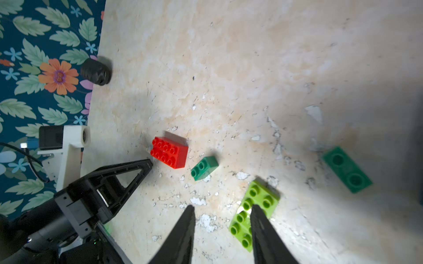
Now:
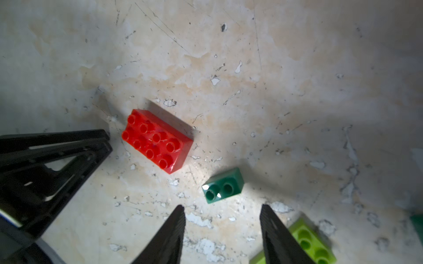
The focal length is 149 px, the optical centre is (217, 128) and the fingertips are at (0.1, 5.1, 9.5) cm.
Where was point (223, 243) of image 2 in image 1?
[214, 214]
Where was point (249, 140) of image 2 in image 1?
[216, 135]
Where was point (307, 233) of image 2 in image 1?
[255, 186]
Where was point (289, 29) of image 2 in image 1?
[223, 66]
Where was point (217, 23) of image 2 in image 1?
[190, 77]
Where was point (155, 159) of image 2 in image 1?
[166, 162]
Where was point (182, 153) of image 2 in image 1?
[181, 154]
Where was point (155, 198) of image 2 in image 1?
[173, 192]
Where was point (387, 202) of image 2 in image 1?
[304, 150]
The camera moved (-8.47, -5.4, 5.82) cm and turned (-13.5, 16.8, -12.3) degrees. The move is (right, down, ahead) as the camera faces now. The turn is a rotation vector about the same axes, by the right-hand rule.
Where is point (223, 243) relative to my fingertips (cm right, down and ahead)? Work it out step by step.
In image 1: (214, 214)
Lens distortion: small
Without the rotation = (214, 214) rotated by (13.5, -16.8, 12.3) degrees = (157, 169)
Shift in y = 169 - 243 = -74 px
Pixels from centre = 169 - 128 = 41 px
Depth = (focal length * move down - pixels from centre * move ahead) / shift = (149 * (-5.4) - 41 * 5.82) / (-74) = (-804.6 - 238.62) / (-74) = -1043.22 / (-74) = 14.1 cm
Right of the camera: about 0.5 cm
Down from the camera: about 10.2 cm
Offset = (right, down, depth) - fingertips = (0.5, 10.2, 14.1) - (0.1, 5.1, 9.5) = (0.4, 5.1, 4.6) cm
Would closing now pinch that exact spot? no
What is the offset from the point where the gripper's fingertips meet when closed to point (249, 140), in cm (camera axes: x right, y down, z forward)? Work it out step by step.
In image 1: (216, 135)
Lens distortion: small
Without the rotation = (216, 135) rotated by (13.5, -16.8, 12.3) degrees = (173, 94)
Shift in x = 173 - 249 = -76 px
Pixels from centre = 173 - 217 = -44 px
Depth = (focal length * move right - pixels from centre * move ahead) / shift = (149 * (-8.47) - (-44) * 5.82) / (-76) = (-1262.03 - (-256.08)) / (-76) = -1005.95 / (-76) = 13.2 cm
Right of the camera: about 2.8 cm
Down from the camera: about 0.9 cm
Offset = (right, down, depth) - fingertips = (2.8, 0.9, 13.2) - (0.1, 5.1, 9.5) = (2.7, -4.2, 3.7) cm
Would closing now pinch that exact spot? no
